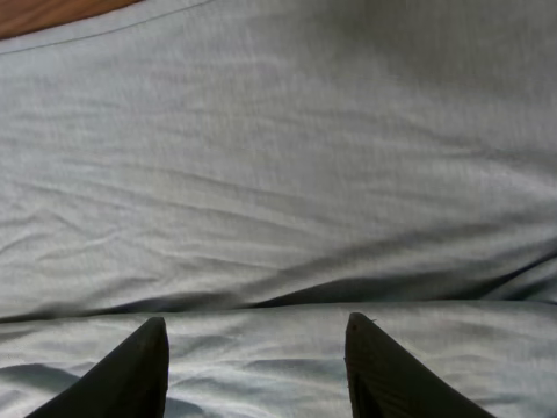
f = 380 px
- what's the real distance point 180,184 to point 454,43
(1) 3.1 inches
(2) 6.0 inches
- 2
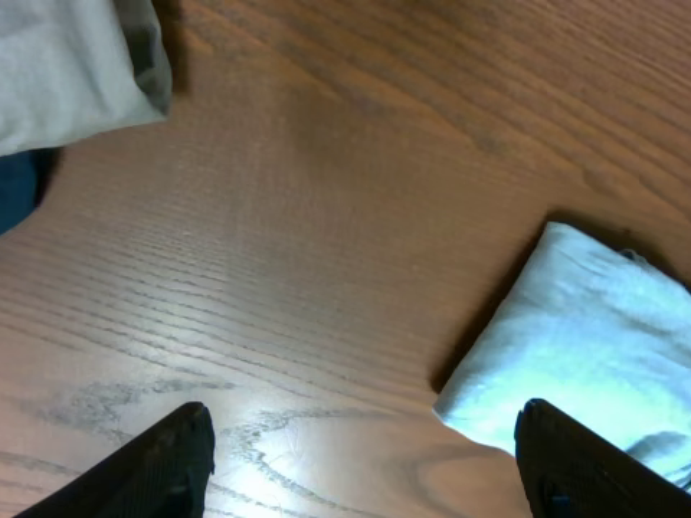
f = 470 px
- what's the real distance point 42,143 to point 147,64
(1) 0.9 inches
(2) 2.2 inches
(3) 1.4 inches
- 2
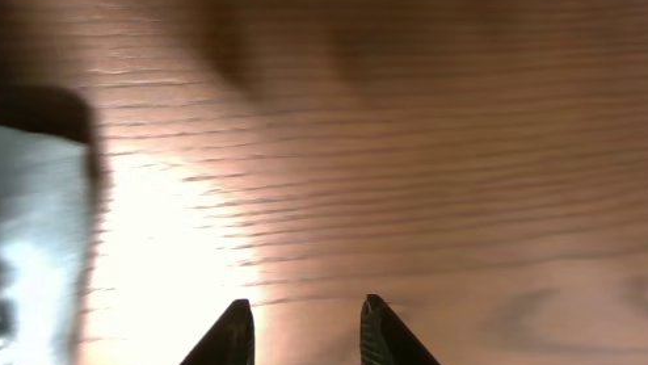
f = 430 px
- what's the real distance point 38,256 to point 475,302
(1) 15.4 inches
(2) 7.2 inches
- 2
